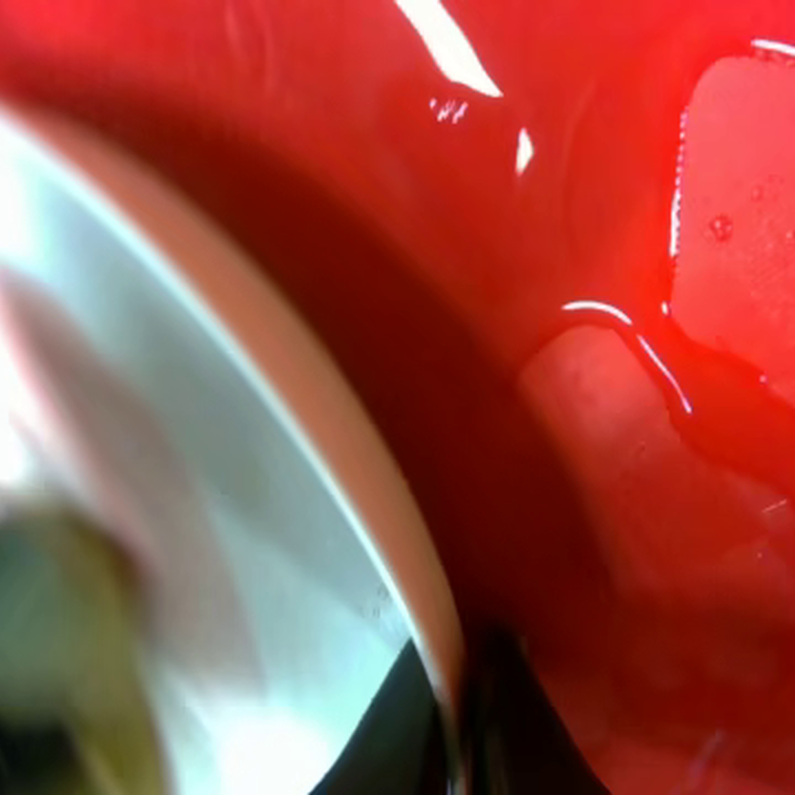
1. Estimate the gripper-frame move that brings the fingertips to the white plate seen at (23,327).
left by 7.6 cm, up by 3.1 cm, forward by 4.4 cm
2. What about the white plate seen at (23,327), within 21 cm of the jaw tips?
yes
